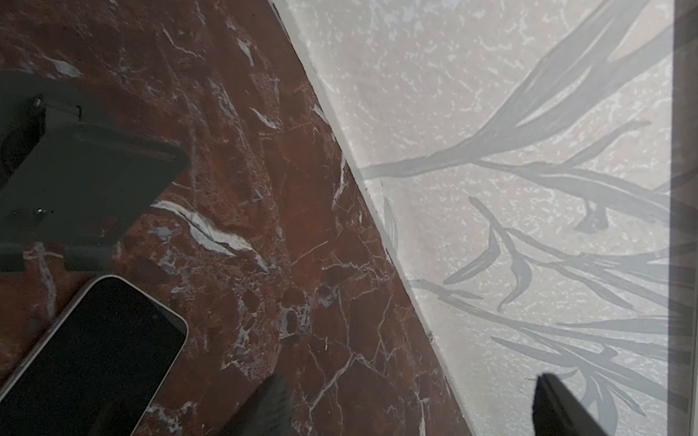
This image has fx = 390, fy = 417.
Query: What is the true 3D distance from point column 117, row 268 to point column 348, row 111, in centimetres?
Result: 29.5 cm
Query: Tell me the distance between the camera and point column 123, row 81. (in centimetres)
Result: 27.6 cm
Query: What's the depth of point column 542, row 342 in this frame, in centimetres?
Result: 61.6 cm
Query: Camera distance of point column 117, row 268, in centimetres?
Result: 27.3 cm
Query: Out of point column 120, row 323 and point column 612, row 52, which one is the farther away?
Result: Point column 612, row 52
Query: What's the depth of point column 91, row 411 in this frame, in centimetres?
Result: 25.5 cm
